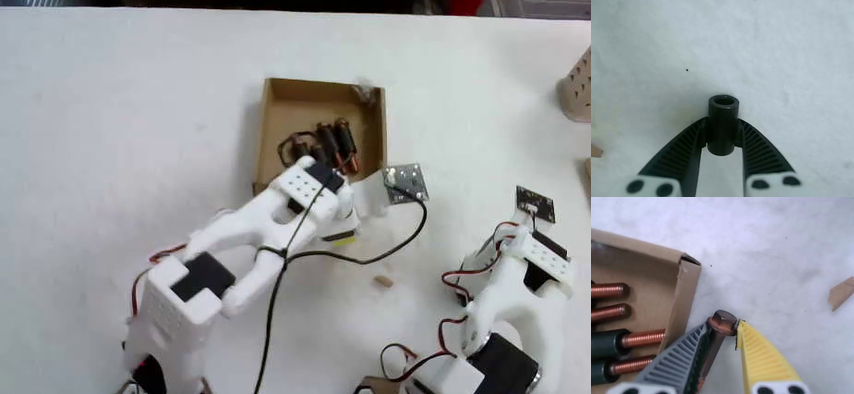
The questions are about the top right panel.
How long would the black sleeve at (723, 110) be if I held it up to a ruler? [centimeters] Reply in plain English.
My estimate is 4.6 centimeters.
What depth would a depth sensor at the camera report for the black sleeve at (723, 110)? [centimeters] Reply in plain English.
12.3 centimeters or so.
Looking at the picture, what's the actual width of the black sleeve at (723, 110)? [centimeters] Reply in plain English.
I'd put it at 2.1 centimeters.
